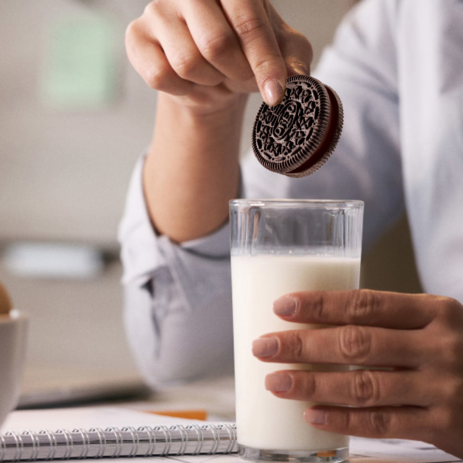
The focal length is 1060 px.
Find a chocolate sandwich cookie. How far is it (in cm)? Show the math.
Pixel: (298, 128)
Opposite edges: (271, 170), (327, 85)
Size in the image = √((327 - 271)² + (170 - 85)²) = 102 px
Physical size ≈ 4.5 cm
Depth = focal length × physical size / size in the image = 1060 × 4.5 / 102 = 46.8 cm
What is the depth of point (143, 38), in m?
0.540
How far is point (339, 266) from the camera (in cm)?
46.5
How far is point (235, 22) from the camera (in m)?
0.501
